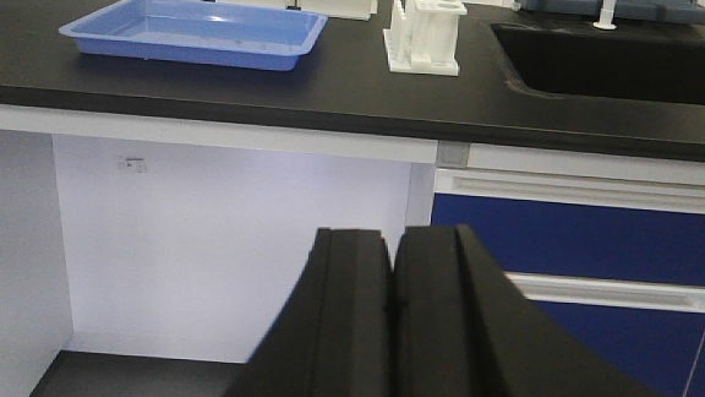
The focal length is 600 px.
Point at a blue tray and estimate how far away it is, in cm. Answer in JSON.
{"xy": [169, 30], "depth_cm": 98.7}
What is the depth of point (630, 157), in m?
0.72
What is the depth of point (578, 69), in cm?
122.0
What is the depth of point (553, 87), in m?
1.23
